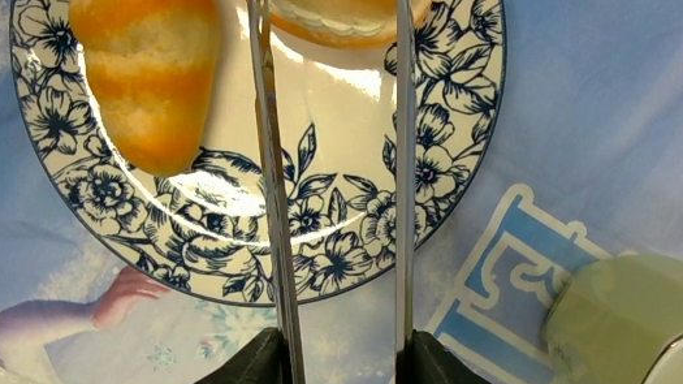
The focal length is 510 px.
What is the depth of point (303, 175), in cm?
24.4
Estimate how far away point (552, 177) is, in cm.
24.2
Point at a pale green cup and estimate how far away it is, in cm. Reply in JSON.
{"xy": [652, 335], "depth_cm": 15.7}
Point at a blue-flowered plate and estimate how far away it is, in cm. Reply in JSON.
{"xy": [191, 228], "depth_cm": 25.1}
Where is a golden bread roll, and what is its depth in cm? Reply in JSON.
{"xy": [143, 13], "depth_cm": 19.5}
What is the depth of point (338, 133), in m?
0.24
